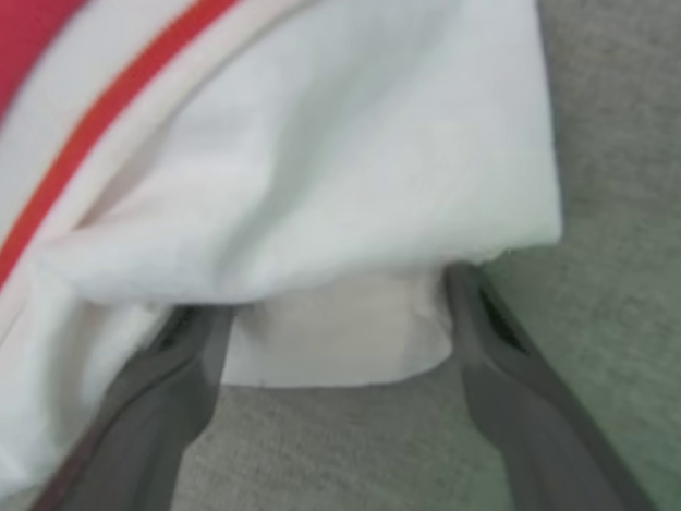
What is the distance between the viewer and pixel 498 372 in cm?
7.7

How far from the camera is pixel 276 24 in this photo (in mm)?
70

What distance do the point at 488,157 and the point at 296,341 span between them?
1.78 inches

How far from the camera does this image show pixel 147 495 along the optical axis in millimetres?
68

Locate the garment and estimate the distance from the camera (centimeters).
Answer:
(335, 136), 7.5 centimeters

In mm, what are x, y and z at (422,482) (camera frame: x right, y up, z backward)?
(14, -40, -94)

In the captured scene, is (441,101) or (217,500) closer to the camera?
(441,101)

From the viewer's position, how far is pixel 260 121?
0.070m

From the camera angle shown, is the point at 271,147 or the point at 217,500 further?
the point at 217,500

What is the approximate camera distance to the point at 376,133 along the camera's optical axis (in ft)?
0.251

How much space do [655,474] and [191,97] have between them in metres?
0.092

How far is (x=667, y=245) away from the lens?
8.4 centimetres

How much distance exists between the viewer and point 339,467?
9.7 centimetres

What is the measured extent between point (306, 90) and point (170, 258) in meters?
0.029

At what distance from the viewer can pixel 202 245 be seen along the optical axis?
0.072m

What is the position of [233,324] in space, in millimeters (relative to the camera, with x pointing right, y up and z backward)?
(-20, -12, -96)

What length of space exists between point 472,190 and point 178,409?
0.177 ft
